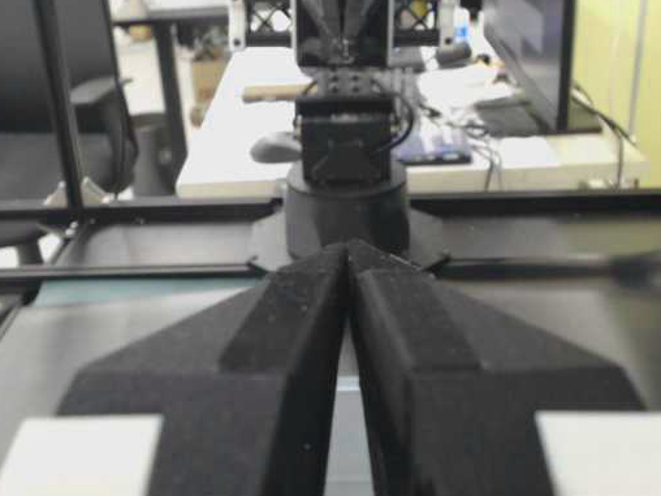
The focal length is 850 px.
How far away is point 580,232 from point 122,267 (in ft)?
1.464

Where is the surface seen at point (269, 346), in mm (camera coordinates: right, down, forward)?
(-7, 11, 94)

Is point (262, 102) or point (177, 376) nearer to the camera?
point (177, 376)

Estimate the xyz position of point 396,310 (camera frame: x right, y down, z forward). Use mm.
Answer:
(8, 8, 109)

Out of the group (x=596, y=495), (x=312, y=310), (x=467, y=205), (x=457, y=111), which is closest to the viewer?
(x=596, y=495)

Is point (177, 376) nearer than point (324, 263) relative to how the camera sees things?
Yes

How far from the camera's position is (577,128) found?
1237 mm

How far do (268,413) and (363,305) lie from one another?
0.160 ft

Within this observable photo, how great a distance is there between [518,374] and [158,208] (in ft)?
2.775

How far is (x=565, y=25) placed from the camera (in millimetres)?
1022

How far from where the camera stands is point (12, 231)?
4.424ft

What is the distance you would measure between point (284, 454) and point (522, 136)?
3.897ft

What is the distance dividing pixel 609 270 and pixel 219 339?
2.394 feet

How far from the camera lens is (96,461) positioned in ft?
0.256

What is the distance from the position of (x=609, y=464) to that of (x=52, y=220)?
901mm

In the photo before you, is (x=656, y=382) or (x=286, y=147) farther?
(x=286, y=147)

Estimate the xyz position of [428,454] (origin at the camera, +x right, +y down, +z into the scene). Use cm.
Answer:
(0.9, 1.9, 7.8)

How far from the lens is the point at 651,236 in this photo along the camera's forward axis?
2.714 ft

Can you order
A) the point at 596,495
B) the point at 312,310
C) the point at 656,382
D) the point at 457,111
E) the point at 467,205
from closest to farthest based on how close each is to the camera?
the point at 596,495, the point at 312,310, the point at 656,382, the point at 467,205, the point at 457,111

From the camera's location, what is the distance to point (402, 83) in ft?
4.609

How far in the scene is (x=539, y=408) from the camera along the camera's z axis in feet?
0.261

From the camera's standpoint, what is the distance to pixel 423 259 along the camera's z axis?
0.784 meters

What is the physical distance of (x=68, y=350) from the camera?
0.673 m
